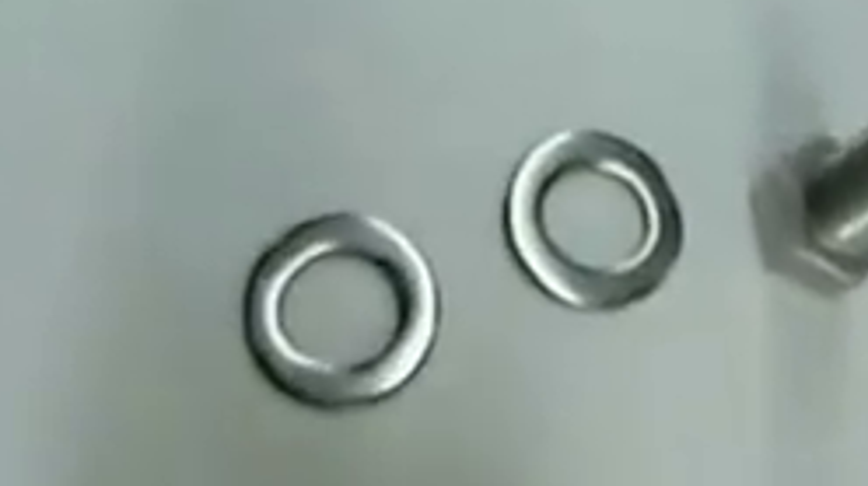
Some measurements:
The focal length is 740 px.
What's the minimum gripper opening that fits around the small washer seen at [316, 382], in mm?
Around 34 millimetres, I'd say.
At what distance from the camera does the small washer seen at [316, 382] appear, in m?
It's about 0.128 metres away.
